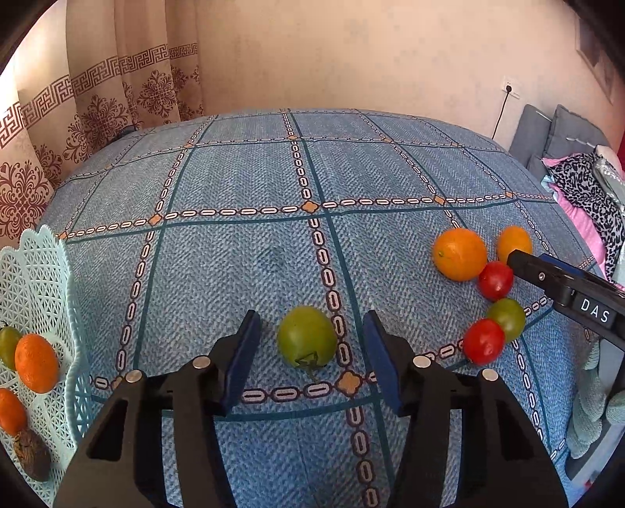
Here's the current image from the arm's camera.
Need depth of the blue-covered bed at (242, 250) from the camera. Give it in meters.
0.156 m from the camera.
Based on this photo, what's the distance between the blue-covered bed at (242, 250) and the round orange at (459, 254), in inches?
About 5.6 in, straight-line.
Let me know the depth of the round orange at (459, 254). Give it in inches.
Roughly 5.3 in.
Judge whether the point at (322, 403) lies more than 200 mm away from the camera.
No.
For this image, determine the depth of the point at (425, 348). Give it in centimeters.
12.0 cm from the camera.
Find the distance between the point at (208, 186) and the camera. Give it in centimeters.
Around 19.4 cm.
